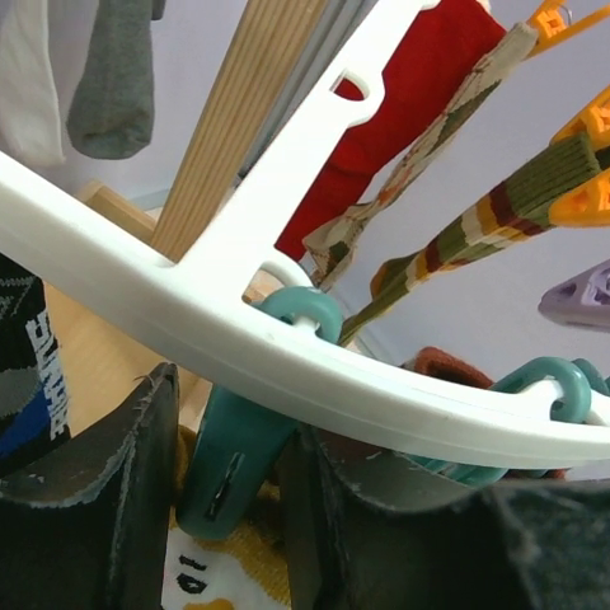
If you cropped inward from the right edge of this photo, which would be cut off first, the teal clip near x=244, y=432 or the orange clip near x=585, y=212?
Options: the orange clip | the teal clip
=> the orange clip
Would an on-camera flash light the orange clip near x=585, y=212 more strongly than the teal clip near x=244, y=432?
Options: yes | no
=> no
Suppose a laser rangefinder on the camera measures both. Which reflection returns later, the orange clip near x=585, y=212 or the teal clip near x=244, y=432?
Options: the orange clip | the teal clip
=> the orange clip
A sideways reach starts at the orange clip near x=585, y=212 and ends at the teal clip near x=244, y=432. Which image direction is that, right or left?
Options: left | right
=> left
